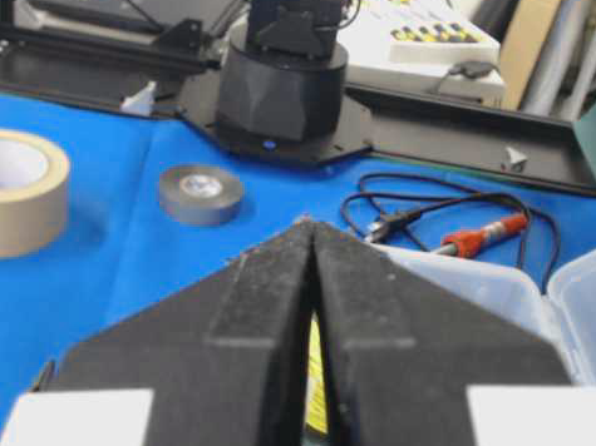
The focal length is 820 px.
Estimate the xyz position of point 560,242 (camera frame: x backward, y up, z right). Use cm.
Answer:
(-68.0, -1.6, 22.0)

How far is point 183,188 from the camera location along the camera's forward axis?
0.66 m

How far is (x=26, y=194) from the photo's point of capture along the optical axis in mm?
579

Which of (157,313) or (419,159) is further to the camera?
(419,159)

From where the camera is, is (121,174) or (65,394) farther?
(121,174)

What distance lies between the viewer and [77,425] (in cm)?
7.7

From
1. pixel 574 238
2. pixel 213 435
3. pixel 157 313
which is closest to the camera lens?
pixel 213 435

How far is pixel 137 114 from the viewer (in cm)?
80.4

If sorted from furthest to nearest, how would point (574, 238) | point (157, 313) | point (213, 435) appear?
point (574, 238) → point (157, 313) → point (213, 435)

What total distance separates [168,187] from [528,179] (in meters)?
0.34

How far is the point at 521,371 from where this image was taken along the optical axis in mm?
85

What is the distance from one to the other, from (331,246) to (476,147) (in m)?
0.72

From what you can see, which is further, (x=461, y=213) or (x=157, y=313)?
(x=461, y=213)

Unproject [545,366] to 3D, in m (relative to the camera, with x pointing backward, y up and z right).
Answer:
(-0.086, -0.015, 0.026)

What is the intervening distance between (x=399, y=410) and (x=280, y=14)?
2.192 ft

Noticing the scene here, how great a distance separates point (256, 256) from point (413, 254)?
15.15 inches

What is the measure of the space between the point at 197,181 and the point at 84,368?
591 millimetres

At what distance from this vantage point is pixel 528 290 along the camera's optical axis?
489mm

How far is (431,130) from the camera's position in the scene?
0.85 m

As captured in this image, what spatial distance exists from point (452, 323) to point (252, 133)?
674mm

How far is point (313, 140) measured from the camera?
768mm

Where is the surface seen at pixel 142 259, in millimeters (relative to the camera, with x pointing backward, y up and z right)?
(-601, -27, -114)

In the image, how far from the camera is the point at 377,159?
793mm
